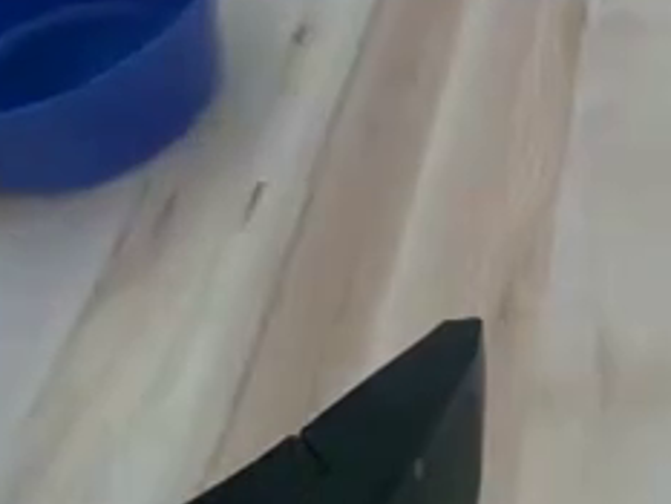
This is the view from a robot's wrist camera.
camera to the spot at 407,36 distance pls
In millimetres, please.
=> 341 millimetres
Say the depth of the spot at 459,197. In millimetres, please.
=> 289 millimetres
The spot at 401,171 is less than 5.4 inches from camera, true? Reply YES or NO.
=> NO
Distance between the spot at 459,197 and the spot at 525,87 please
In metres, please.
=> 0.052 metres
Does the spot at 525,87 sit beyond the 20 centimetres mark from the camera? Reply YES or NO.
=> YES
